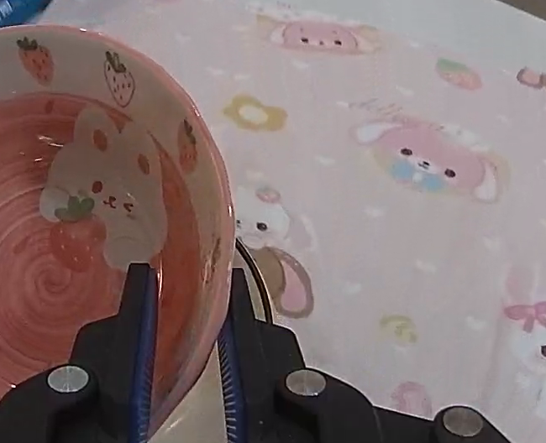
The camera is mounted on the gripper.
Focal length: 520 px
Is pixel 285,62 further away from the camera than pixel 10,303?
yep
Can you measure pixel 10,303 to pixel 147,261? [millimeters]
50 mm
Pixel 147,261 or pixel 262,354, which one's closer?
pixel 262,354
Please tell me the depth of pixel 359,332 as seen from the camera. [millimeters]
237 mm
What's the depth of pixel 479,334 in this frame? [millimeters]
234 mm
Pixel 448,216: less than 160 mm from camera?
nope
Distance of pixel 448,216 relative to pixel 479,334? [millimeters]
64 mm
